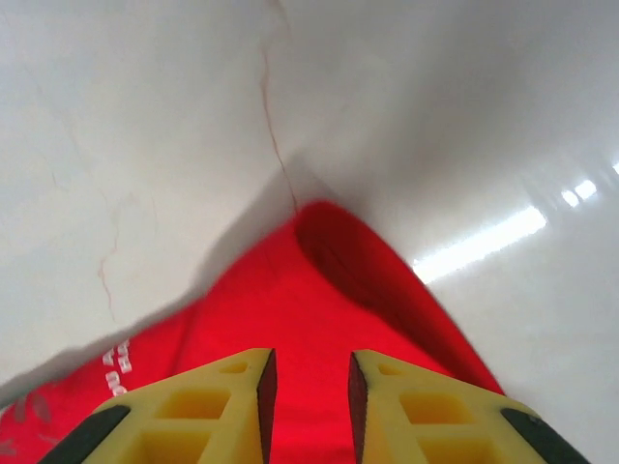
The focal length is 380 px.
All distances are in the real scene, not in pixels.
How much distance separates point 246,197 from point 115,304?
99 mm

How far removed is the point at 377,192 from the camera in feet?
0.371

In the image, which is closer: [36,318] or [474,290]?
[474,290]

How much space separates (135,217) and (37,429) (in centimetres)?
18.3

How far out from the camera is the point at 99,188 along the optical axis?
0.471 ft

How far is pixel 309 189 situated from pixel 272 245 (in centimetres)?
2.4

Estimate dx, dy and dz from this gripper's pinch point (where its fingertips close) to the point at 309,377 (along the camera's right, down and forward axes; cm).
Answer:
(-0.1, 2.6, 6.1)

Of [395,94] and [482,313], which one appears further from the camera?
[482,313]

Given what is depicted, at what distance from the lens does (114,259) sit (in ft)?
0.532

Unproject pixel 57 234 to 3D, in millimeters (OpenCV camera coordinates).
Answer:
(-109, 1, 165)

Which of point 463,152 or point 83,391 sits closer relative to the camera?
point 463,152

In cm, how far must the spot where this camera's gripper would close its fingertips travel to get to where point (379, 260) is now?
4.3

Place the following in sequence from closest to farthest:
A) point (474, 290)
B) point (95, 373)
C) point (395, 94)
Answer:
1. point (395, 94)
2. point (474, 290)
3. point (95, 373)

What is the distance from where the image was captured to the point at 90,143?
13.4cm

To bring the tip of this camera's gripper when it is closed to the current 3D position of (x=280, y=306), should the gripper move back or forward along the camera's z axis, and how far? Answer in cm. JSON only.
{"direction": "forward", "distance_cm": 4.6}

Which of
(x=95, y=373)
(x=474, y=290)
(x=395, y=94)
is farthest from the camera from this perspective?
(x=95, y=373)

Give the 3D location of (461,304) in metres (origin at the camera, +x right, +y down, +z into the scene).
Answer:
(0.051, 0.024, 0.125)

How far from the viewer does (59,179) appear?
0.147 metres

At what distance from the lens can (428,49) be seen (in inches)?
3.57

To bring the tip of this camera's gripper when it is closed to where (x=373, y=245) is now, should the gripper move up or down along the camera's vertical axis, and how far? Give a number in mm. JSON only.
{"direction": "up", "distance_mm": 30}

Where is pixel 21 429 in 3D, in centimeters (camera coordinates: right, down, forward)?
(-18.0, 12.5, 23.8)

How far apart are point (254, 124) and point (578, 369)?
0.132m

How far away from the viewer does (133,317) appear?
0.589ft

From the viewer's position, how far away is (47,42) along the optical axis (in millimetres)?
118

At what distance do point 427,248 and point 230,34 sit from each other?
8.4cm

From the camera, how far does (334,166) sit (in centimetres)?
11.3

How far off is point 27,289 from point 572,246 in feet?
0.776
